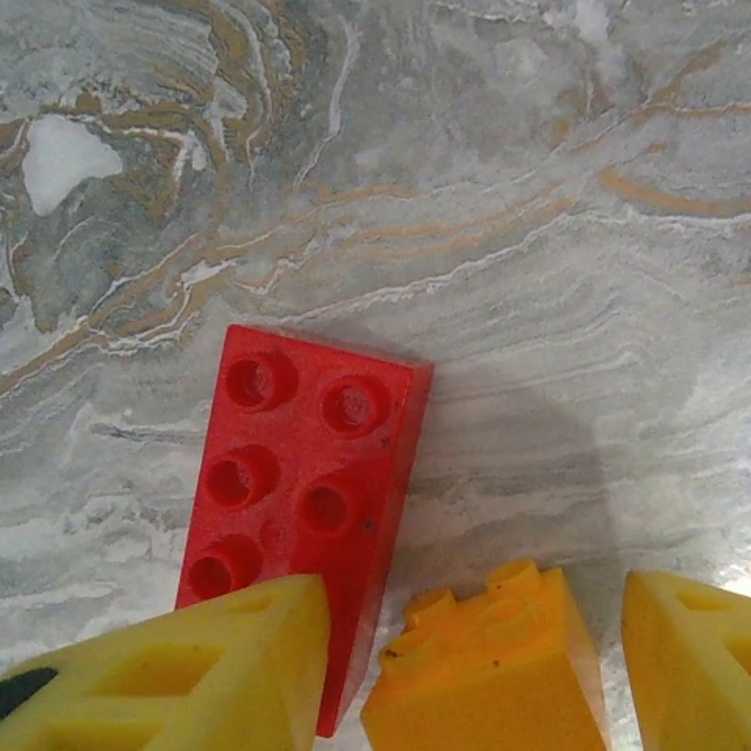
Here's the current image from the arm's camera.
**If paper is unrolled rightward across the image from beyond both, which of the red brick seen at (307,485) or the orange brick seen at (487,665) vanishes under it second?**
The orange brick.

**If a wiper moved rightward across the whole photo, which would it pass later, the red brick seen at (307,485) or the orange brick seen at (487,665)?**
The orange brick.

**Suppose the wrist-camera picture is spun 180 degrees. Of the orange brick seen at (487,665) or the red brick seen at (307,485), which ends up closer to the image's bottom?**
The red brick.

